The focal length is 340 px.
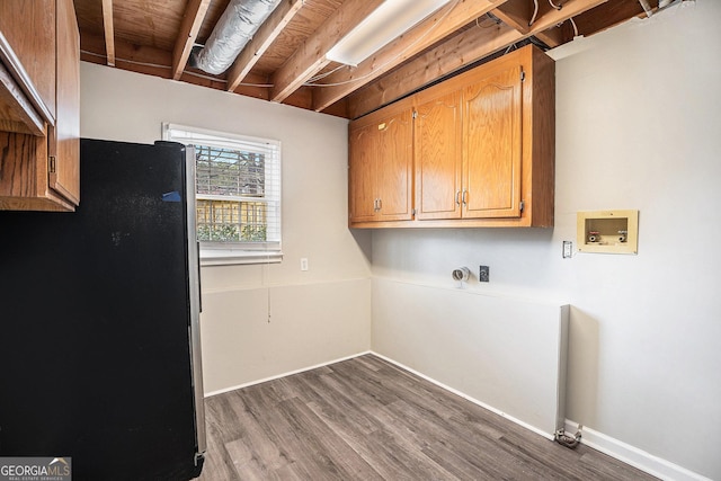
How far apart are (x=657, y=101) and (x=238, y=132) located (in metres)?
2.92

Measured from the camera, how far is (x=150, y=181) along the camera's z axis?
4.68 ft

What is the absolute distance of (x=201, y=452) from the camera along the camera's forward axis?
5.15 ft

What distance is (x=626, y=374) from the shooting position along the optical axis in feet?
6.72

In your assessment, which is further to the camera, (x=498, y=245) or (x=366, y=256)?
(x=366, y=256)

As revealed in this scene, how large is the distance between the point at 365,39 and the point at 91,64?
194 centimetres

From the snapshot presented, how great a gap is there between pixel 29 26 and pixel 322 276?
2.94 m

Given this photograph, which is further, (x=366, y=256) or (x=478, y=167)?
(x=366, y=256)

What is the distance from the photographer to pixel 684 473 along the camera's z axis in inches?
72.2

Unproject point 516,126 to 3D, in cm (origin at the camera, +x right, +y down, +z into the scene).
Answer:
(99, -73, 220)

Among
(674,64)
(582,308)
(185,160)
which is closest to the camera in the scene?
(185,160)

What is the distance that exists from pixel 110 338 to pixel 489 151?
7.66 ft

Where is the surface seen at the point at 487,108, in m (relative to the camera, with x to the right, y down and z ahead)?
(0.87, -0.90, 2.37)

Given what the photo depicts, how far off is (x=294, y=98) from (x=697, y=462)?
3.81 metres

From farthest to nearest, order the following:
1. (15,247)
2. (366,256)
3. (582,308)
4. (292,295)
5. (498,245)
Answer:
(366,256), (292,295), (498,245), (582,308), (15,247)

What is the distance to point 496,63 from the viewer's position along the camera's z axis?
2299 mm

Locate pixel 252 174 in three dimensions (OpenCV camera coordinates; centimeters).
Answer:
(-96, -59, 308)

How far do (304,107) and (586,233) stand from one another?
8.66 feet

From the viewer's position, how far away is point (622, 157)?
6.72 feet

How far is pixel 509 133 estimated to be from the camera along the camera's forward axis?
2.23 m

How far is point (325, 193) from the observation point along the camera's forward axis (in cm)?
352

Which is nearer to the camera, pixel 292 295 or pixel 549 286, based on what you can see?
pixel 549 286

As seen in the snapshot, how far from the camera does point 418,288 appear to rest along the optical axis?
323 cm
